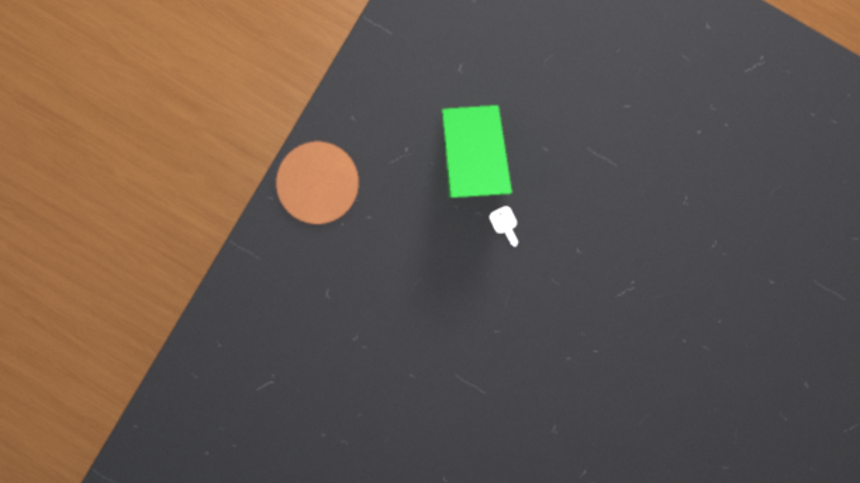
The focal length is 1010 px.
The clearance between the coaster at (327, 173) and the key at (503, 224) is 14.7 centimetres.
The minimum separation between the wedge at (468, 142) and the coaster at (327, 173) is 9.6 centimetres.
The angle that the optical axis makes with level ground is 88 deg.
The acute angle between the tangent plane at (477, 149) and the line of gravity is 50 deg.
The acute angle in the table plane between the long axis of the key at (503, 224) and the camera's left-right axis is 65 deg.
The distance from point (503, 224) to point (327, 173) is 19.8 centimetres.
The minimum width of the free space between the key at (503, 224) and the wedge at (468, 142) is 1.4 centimetres.
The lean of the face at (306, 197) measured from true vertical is 90 deg.
